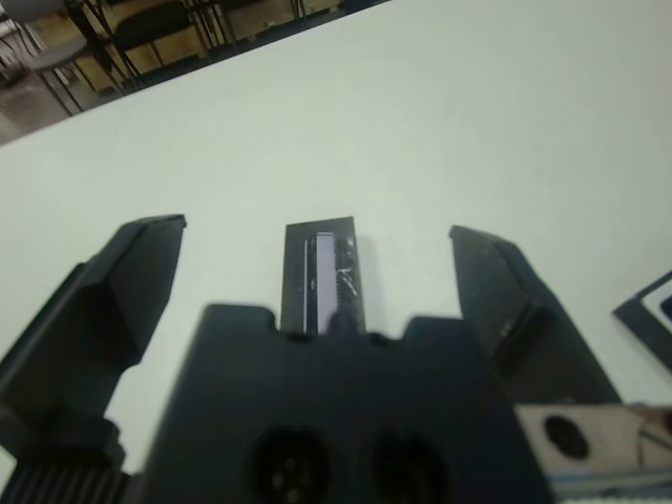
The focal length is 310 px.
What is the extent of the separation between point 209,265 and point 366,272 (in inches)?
5.32

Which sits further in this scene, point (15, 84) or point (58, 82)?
point (15, 84)

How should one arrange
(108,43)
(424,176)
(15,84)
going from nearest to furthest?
(424,176) < (108,43) < (15,84)

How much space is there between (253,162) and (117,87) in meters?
2.50

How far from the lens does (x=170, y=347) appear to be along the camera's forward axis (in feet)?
0.76

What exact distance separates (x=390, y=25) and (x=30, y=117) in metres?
3.20

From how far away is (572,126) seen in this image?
28.0cm

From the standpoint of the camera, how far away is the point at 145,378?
22.2cm

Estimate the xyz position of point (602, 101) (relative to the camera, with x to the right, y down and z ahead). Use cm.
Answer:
(27.7, -14.8, 29.4)

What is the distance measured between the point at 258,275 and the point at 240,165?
146 millimetres

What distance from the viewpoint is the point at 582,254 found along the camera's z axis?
21.1cm

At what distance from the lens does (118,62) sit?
2.06 metres

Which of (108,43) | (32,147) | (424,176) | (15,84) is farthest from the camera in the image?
(15,84)

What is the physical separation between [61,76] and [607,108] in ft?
9.90

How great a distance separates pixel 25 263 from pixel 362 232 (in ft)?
1.13

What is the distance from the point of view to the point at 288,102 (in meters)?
0.39

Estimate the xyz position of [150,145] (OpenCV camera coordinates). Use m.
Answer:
(-0.213, -0.139, 0.396)

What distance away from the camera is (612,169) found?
0.809ft

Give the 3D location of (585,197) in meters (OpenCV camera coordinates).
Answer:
(0.206, -0.043, 0.236)

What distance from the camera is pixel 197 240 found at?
28.6 cm

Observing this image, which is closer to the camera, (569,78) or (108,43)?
(569,78)

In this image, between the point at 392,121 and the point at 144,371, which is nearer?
the point at 144,371

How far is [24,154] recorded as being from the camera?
0.45 meters
